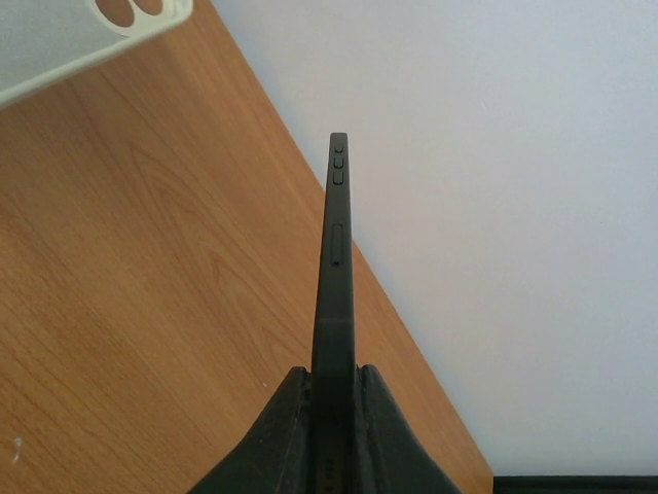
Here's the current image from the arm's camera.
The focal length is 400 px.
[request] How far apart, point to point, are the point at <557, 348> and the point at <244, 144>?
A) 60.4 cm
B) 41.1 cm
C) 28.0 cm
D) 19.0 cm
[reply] B) 41.1 cm
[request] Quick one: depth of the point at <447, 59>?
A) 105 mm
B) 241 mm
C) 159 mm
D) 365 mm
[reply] D) 365 mm
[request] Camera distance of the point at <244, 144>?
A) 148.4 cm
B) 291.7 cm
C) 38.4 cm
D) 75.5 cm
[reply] C) 38.4 cm
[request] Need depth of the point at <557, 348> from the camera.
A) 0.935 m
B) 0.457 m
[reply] B) 0.457 m
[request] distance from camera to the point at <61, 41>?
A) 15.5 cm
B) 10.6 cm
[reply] A) 15.5 cm
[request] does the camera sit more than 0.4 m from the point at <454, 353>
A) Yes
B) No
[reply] A) Yes
